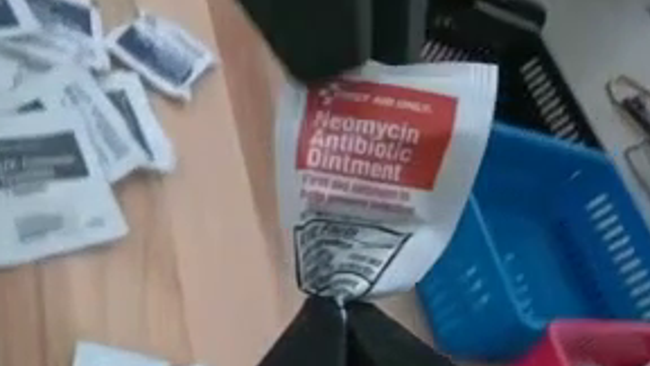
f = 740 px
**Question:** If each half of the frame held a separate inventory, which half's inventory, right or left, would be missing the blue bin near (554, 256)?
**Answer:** left

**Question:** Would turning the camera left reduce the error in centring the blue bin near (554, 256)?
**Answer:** no

